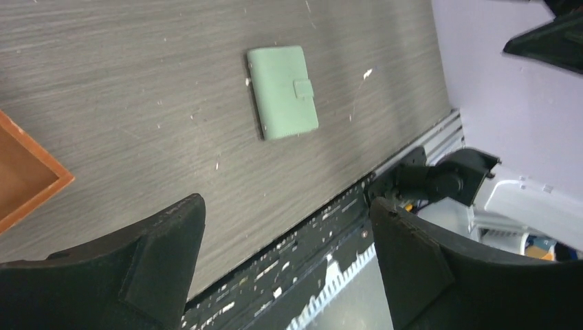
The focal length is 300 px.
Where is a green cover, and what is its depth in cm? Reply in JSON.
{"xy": [282, 85], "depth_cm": 35.2}
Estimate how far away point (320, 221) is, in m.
0.42
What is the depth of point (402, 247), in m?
0.10
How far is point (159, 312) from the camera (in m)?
0.10
